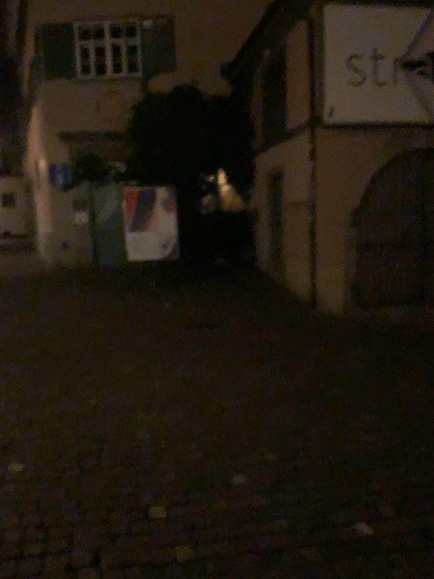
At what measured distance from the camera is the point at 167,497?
2701 mm

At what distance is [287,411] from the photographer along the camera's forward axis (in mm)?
3949

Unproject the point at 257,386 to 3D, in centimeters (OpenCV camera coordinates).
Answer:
(38, 95, 449)

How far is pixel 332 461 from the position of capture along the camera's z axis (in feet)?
10.4

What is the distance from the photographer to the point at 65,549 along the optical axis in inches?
87.8

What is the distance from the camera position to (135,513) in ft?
8.34

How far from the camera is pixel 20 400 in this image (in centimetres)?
396

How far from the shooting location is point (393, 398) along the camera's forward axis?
4312mm

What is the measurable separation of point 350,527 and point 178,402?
185cm

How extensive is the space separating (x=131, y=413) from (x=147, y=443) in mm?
506

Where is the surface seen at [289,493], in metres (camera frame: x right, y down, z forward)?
(0.42, 1.20, 2.80)

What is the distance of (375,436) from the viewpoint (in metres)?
3.55

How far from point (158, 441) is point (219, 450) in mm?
426

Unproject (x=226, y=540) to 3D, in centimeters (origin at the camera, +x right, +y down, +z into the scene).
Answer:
(5, 124, 237)

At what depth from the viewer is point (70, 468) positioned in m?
2.94
